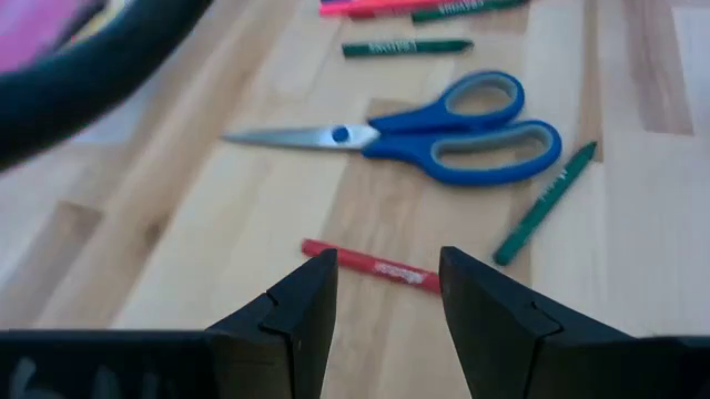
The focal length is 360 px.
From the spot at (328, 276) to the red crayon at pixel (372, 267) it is 8cm.
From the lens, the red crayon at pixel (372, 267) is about 17cm away.
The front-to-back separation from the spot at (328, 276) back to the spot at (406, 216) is 10cm.
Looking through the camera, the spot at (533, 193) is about 18cm away.
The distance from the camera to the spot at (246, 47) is 27cm.
